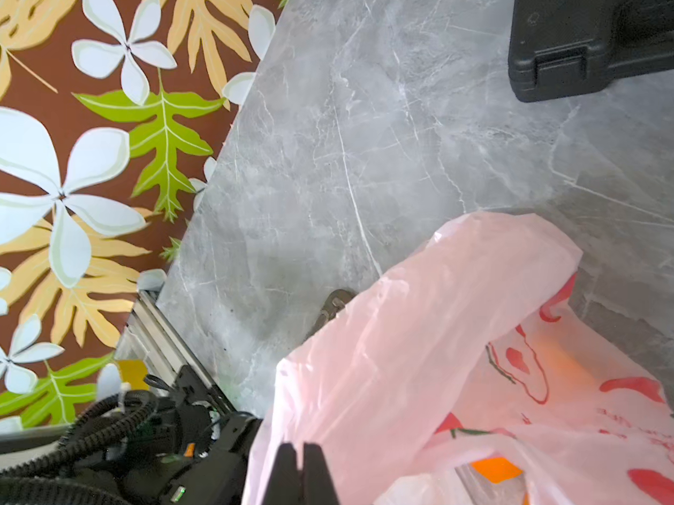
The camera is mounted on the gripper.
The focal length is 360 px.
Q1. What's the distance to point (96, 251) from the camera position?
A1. About 57.8cm from the camera.

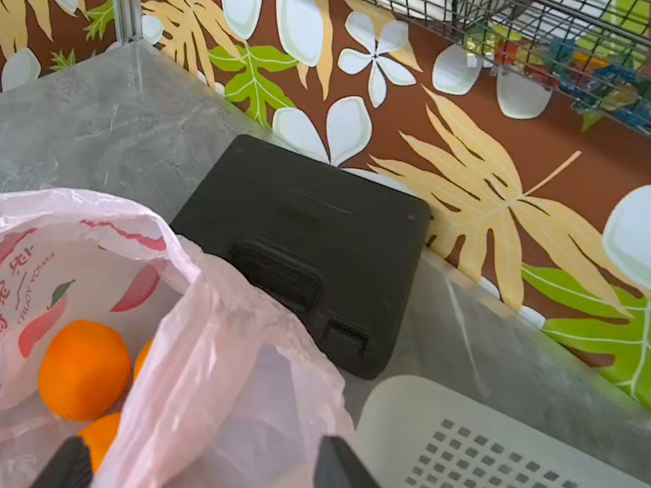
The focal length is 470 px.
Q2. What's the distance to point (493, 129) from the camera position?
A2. About 49.6cm from the camera.

